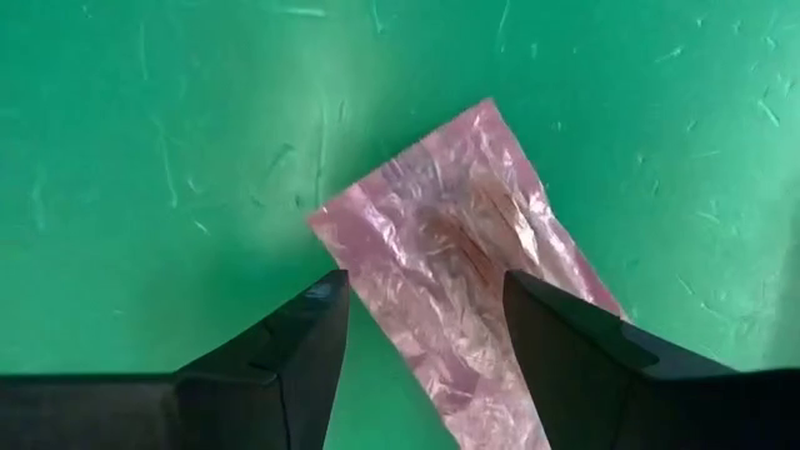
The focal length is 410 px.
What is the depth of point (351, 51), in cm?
11.4
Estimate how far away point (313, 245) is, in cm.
11.9
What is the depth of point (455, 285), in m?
0.12
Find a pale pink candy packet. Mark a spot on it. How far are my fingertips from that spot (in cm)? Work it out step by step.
Where the fingertips would meet: at (439, 294), depth ≈ 10.9 cm
Pale pink candy packet: at (481, 175), depth ≈ 11.8 cm
Forward = object depth - fingertip depth = 11.8 - 10.9 = 0.9 cm
Right of the fingertips ≈ 1.3 cm
Down from the fingertips ≈ -3.3 cm
Distance = √(forward² + right² + down²) = √(0.9² + 1.3² + (-3.3)²) = 3.7 cm
